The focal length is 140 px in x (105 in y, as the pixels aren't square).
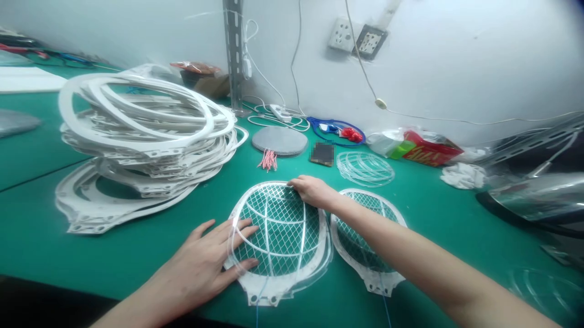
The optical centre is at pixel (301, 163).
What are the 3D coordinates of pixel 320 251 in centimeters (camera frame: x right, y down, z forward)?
(3.3, 20.2, 24.7)

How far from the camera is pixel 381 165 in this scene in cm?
53.2

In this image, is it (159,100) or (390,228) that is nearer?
(390,228)

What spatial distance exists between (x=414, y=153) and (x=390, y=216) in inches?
17.48

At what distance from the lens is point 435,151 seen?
60.0 cm

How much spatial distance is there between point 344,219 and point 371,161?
383 mm

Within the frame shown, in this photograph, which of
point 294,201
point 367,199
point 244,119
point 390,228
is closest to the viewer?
point 390,228

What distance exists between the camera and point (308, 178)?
1.031ft

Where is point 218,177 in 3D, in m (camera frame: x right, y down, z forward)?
(-0.185, 0.043, 0.322)

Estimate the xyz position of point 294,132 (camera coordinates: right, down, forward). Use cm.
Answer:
(-2.5, -16.1, 55.9)

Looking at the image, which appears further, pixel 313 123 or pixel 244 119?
pixel 313 123

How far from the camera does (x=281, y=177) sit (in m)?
0.37

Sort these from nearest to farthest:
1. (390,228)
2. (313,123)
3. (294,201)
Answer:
(390,228), (294,201), (313,123)

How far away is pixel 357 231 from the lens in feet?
0.77

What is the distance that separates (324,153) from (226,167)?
0.32m

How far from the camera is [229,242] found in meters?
0.20

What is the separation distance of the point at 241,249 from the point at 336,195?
19.3cm

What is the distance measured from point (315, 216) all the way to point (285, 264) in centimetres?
11.2

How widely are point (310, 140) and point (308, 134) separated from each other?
2.72 inches

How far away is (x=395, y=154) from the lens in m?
0.60

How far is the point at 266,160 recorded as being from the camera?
388 millimetres

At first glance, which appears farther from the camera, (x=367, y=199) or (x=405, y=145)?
(x=405, y=145)

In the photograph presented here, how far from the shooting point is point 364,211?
23.8cm
